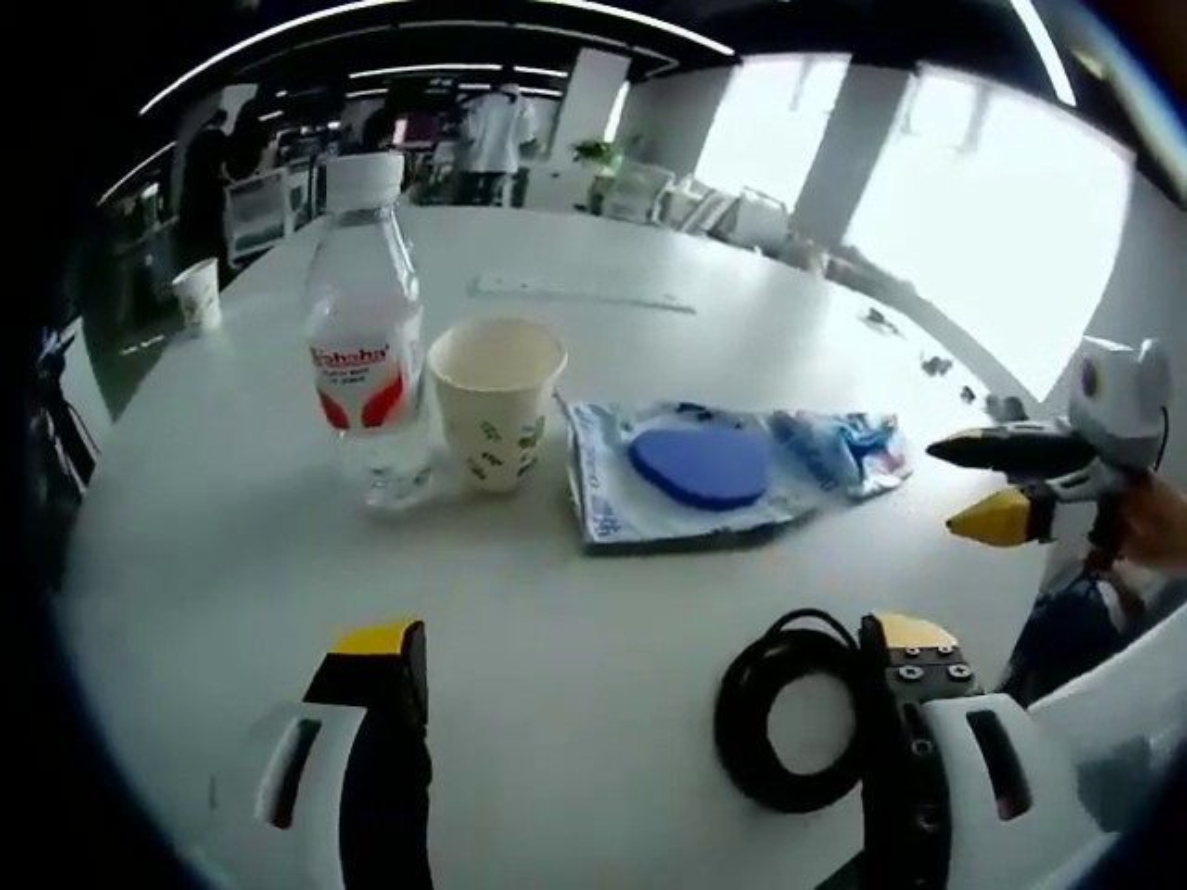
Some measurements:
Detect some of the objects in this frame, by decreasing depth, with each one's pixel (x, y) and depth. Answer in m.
green potted plant: [599, 156]; 2.690 m
white ruler: [599, 288]; 0.497 m
blue white plastic packet: [815, 455]; 0.298 m
blue oval object: [701, 468]; 0.266 m
white paper cup: [494, 379]; 0.211 m
black cable coil: [750, 686]; 0.167 m
clear plastic water bottle: [362, 284]; 0.110 m

